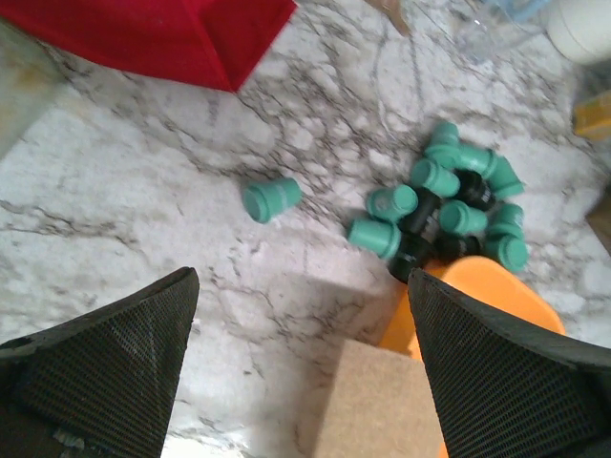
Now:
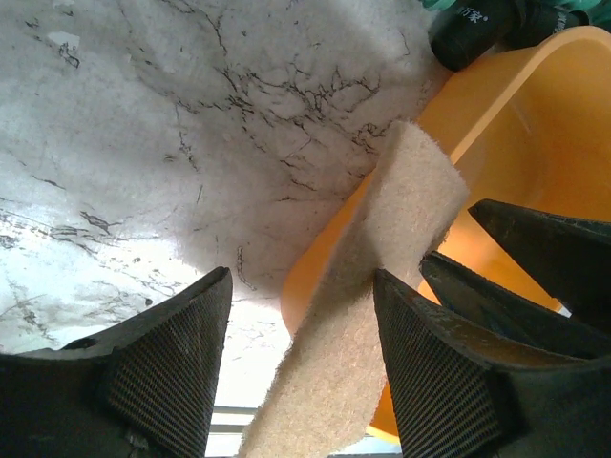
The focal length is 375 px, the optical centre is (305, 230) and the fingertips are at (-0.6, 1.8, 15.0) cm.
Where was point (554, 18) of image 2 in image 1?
[457, 246]
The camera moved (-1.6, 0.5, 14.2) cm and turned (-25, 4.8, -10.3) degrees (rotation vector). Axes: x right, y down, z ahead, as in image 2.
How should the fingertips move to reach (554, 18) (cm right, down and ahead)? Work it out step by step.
Same point in image 1: (457, 246)
Lens distortion: small
Corrected for the turn = (457, 246) rotated by (25, -4.8, 10.3) degrees = (439, 104)
Shift in x = 439 − 554 = -115 px
Pixels from centre = 439 − 305 = 134 px
Depth = (focal length × move right − pixels from centre × move ahead) ÷ shift = (375 × (-1.6) − 134 × 14.2) ÷ (-115) = (-600 − 1902.8) ÷ (-115) = -2502.8 ÷ (-115) = 21.8 cm
Right of the camera ≈ 14.7 cm
Down from the camera ≈ -12.5 cm
From the fingertips = (right, down, depth) − fingertips = (14.7, -12.5, 21.8) − (-0.6, 1.8, 15.0) = (15.3, -14.3, 6.8) cm
Between the fingers? no
